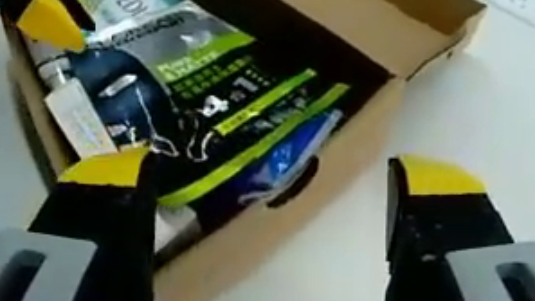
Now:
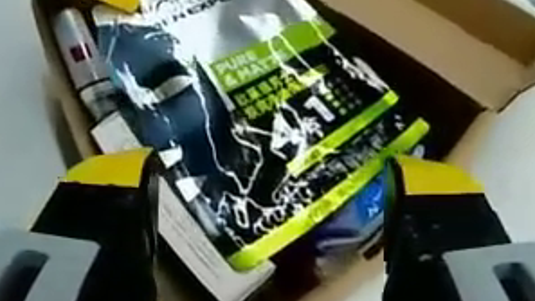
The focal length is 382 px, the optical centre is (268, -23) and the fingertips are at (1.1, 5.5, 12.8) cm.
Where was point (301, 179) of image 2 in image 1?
[226, 137]
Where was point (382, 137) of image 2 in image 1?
[306, 99]
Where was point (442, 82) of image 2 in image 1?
[357, 53]
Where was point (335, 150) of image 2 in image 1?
[260, 113]
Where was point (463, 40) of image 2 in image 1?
[397, 20]
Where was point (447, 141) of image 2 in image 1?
[356, 102]
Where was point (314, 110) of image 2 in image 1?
[240, 86]
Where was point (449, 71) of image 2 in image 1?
[366, 44]
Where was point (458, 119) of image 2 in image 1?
[368, 85]
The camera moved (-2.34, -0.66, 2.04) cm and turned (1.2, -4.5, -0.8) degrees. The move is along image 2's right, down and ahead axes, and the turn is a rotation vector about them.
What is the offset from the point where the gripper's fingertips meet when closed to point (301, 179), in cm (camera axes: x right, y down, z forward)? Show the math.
Same point in image 1: (226, 137)
Lens distortion: too large to triangulate
Estimated depth ≈ 14.7 cm
Right of the camera ≈ 1.4 cm
Down from the camera ≈ 8.6 cm
Offset = (right, down, depth) - fingertips = (1.4, 8.6, 14.7) - (1.1, 5.5, 12.8) = (0.3, 3.1, 1.9) cm
If I closed now, would that point be between the fingertips? no
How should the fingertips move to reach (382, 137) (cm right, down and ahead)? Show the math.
Same point in image 1: (306, 99)
Lens distortion: too large to triangulate
Estimated depth ≈ 16.3 cm
Right of the camera ≈ 5.4 cm
Down from the camera ≈ 7.6 cm
Offset = (right, down, depth) - fingertips = (5.4, 7.6, 16.3) - (1.1, 5.5, 12.8) = (4.3, 2.1, 3.5) cm
If I closed now, would that point be between the fingertips? no
